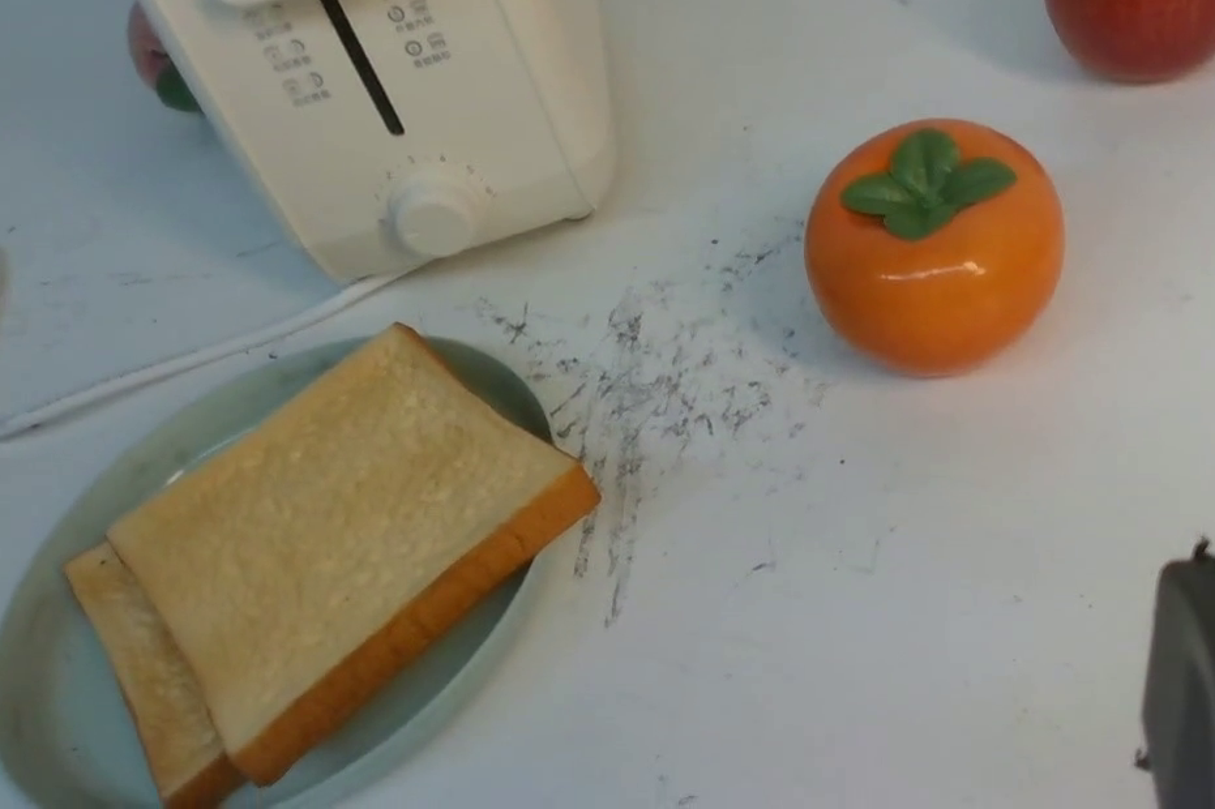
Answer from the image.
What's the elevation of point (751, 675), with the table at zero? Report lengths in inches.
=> 0.0 in
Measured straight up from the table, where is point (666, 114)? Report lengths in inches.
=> 0.0 in
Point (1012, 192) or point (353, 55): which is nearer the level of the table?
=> point (1012, 192)
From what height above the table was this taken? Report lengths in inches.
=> 10.9 in
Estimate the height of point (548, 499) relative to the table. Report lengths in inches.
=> 1.4 in
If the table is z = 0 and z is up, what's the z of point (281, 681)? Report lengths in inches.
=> 1.4 in
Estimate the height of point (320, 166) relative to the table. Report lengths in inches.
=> 2.8 in
